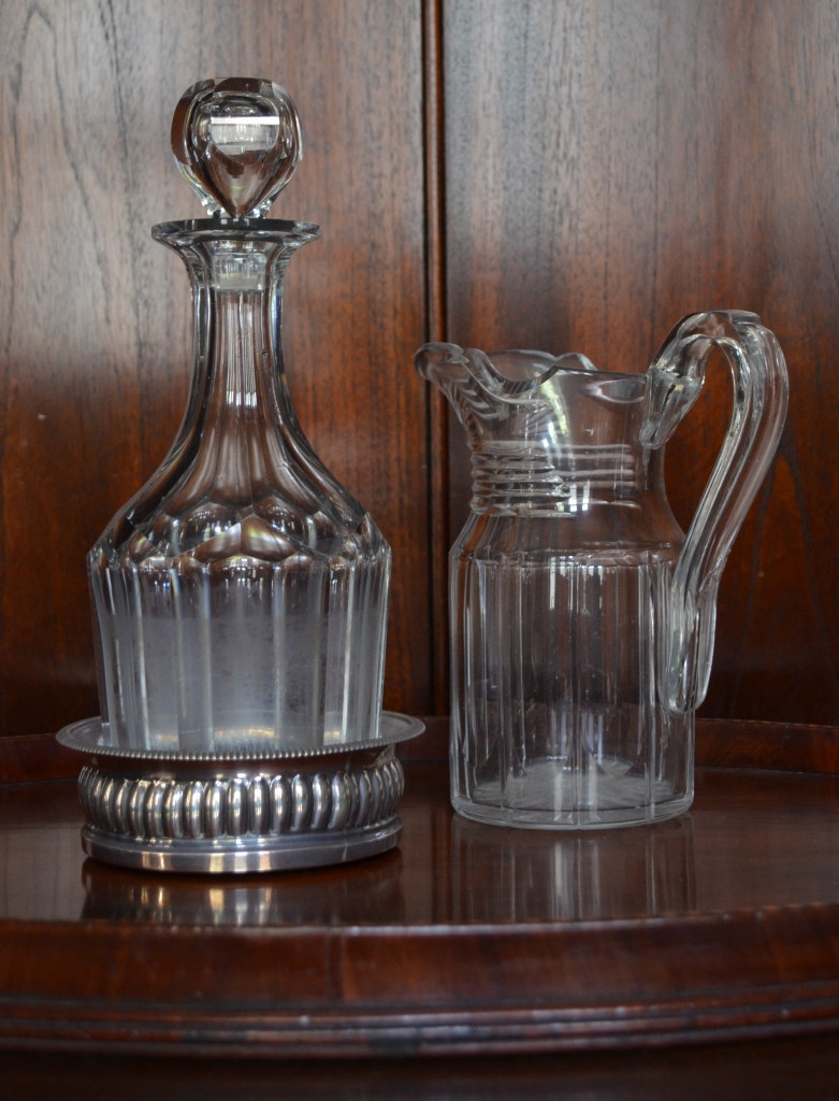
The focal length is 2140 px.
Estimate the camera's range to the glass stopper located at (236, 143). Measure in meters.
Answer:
0.831 m
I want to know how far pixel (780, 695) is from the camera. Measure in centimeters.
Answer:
109.1 cm
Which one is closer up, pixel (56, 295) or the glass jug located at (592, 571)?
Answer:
the glass jug located at (592, 571)
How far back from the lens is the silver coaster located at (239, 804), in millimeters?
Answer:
783 mm
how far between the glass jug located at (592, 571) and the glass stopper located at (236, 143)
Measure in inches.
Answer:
8.7 in
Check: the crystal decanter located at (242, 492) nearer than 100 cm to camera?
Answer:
yep
